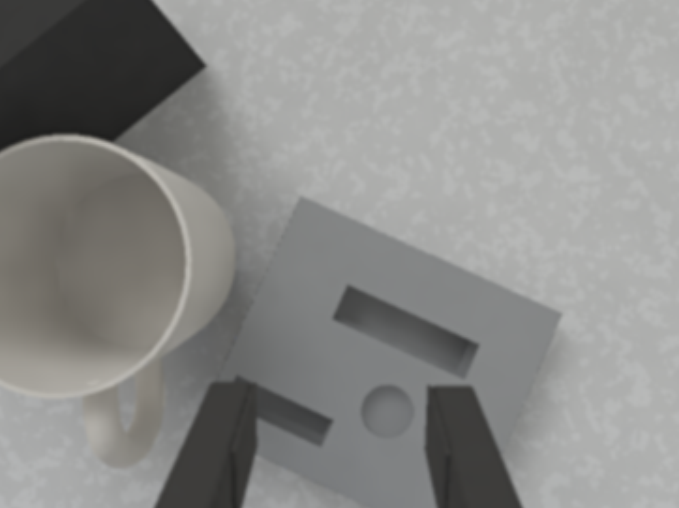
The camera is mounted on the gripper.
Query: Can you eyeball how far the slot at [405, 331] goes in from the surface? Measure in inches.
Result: 0.7 in.
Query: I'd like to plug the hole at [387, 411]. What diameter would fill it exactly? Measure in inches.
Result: 0.7 in.
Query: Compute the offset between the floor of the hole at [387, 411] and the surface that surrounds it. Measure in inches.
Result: 0.2 in.
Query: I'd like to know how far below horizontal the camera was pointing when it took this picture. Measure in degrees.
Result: 88°.
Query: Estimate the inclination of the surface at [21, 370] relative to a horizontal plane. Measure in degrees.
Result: 89°.
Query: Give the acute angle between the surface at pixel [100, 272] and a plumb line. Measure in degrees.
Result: 90°.
